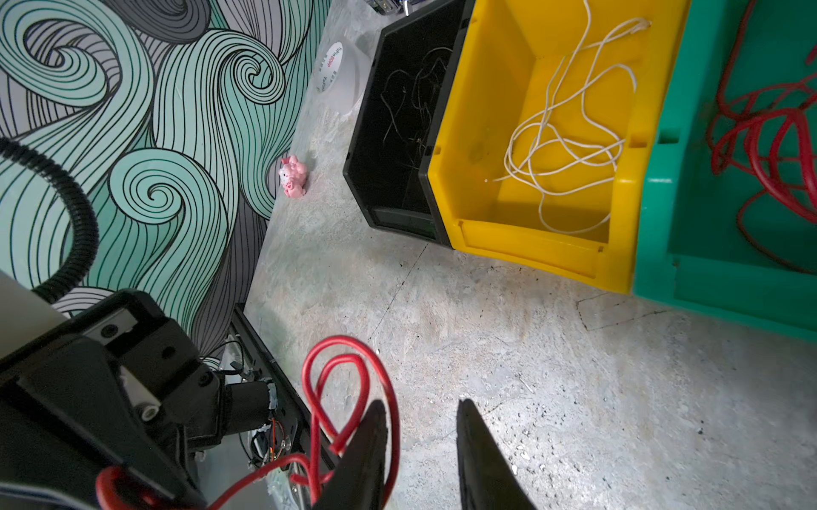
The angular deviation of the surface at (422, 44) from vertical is 0°.
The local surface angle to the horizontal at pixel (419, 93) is 90°.
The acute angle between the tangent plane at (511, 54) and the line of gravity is 1°.
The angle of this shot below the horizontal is 44°.
